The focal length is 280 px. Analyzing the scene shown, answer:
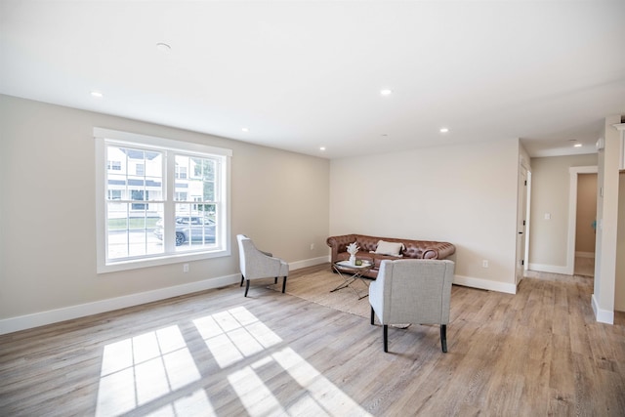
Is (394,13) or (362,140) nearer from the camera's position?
(394,13)

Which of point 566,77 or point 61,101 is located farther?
point 61,101

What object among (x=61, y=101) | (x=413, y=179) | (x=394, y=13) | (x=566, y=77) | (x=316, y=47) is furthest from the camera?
(x=413, y=179)

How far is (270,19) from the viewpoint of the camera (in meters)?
1.72

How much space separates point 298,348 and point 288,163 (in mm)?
3945

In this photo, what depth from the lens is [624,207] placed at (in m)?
3.73

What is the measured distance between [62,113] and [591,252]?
11.4 m

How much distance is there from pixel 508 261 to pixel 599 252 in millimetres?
1114

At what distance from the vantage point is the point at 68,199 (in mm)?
3344

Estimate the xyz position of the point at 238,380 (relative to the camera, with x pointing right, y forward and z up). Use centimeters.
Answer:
(-60, 227, -140)

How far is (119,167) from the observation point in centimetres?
383

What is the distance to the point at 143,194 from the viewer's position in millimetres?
4023

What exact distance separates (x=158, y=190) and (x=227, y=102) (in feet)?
6.39

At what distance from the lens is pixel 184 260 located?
434cm

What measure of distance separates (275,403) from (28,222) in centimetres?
332

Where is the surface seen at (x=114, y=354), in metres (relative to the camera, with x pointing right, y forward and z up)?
(-1.85, 2.62, -1.37)

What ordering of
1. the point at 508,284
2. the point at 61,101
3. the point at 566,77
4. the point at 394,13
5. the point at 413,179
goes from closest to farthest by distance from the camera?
the point at 394,13 < the point at 566,77 < the point at 61,101 < the point at 508,284 < the point at 413,179

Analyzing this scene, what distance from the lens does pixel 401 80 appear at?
252 cm

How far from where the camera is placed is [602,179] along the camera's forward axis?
362 centimetres

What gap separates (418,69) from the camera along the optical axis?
2.31 meters

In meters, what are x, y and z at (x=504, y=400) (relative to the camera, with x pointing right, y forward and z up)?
(1.42, 2.07, -1.42)

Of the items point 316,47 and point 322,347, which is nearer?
point 316,47

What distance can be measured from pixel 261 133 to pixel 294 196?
1.93 meters
